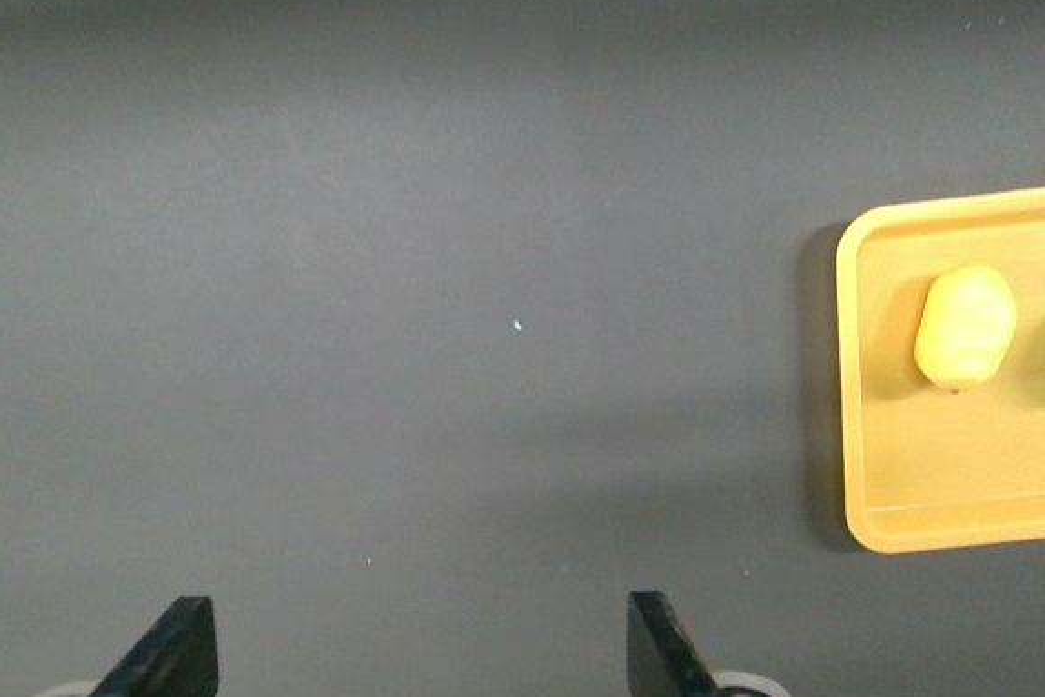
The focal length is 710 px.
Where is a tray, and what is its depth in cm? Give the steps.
Pixel: (942, 466)
Endpoints: (940, 201), (940, 546)
Size in pixels = 546 - 201 = 345 px
Physical size: about 26.2 cm
Depth = focal length * physical size / size in pixels = 710 * 26.2 / 345 = 53.9 cm
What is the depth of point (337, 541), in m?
0.575
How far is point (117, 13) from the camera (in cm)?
52.0
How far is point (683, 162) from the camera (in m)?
0.528
